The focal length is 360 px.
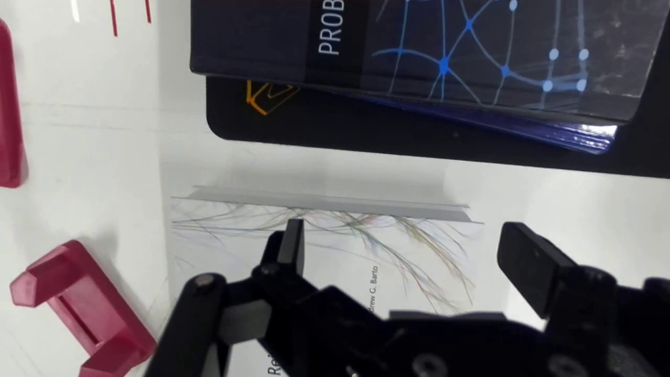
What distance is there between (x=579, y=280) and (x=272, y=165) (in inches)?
9.30

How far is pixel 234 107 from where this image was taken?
29.5 centimetres

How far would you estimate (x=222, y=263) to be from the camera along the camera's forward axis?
29.3 cm

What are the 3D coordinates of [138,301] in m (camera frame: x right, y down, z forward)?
(-0.187, 0.111, 0.351)

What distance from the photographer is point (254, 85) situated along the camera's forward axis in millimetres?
288

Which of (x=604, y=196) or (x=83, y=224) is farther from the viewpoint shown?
(x=83, y=224)

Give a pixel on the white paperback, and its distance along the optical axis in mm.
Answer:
(340,267), 277 mm

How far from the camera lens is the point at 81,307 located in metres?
0.349

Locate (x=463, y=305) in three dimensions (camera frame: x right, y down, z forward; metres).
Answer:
(0.102, 0.089, 0.272)

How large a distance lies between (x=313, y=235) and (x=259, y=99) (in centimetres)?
11.8

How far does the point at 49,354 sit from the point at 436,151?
1.462 ft

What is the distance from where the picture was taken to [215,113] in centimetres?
29.8

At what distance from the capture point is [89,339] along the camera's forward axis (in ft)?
1.177

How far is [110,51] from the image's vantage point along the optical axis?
0.298m

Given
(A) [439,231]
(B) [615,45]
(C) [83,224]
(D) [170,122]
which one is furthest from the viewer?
(C) [83,224]

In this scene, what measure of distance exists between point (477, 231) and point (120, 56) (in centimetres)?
31.6

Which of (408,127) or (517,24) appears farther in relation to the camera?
(408,127)

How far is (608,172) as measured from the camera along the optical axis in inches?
10.72
